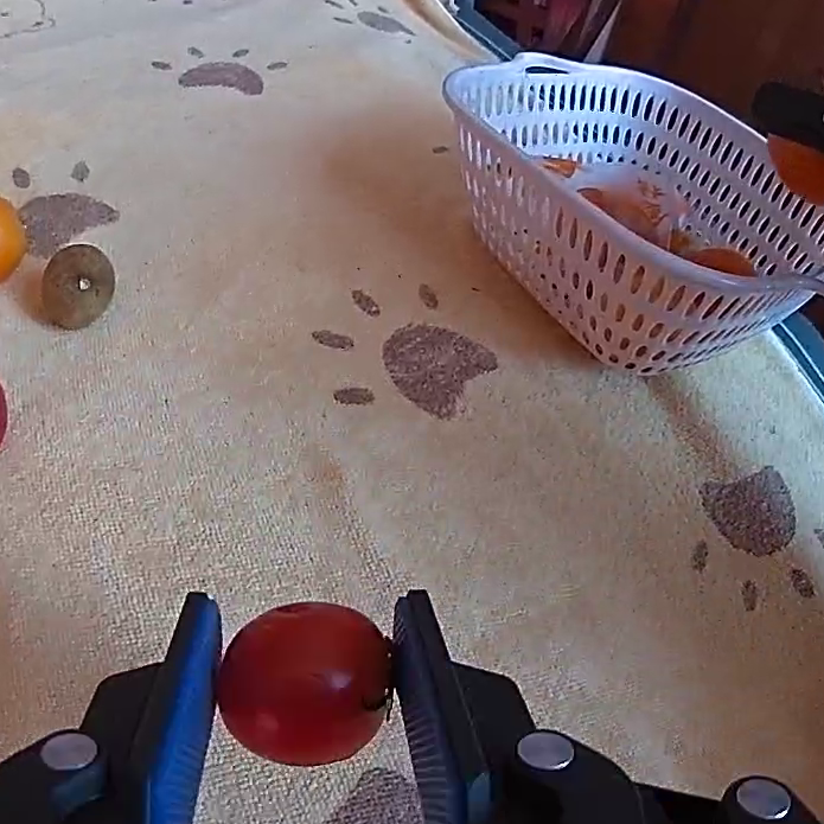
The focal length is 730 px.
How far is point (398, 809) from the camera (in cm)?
15.8
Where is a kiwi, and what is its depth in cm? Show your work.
Location: (77, 286)
Edge pixels: (77, 244), (77, 330)
Span in pixels = 330 − 244 = 86 px
Real span ≈ 2.9 cm
Depth = focal length × real span ÷ span in pixels = 730 × 2.9 ÷ 86 = 24.6 cm
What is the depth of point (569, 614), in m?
0.202
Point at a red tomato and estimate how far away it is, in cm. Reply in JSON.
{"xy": [305, 683], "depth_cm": 10.6}
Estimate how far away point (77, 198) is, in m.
0.287
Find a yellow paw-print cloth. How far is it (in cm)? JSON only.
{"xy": [196, 144], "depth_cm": 32.2}
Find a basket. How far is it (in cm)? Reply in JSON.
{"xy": [623, 238], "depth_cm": 20.6}
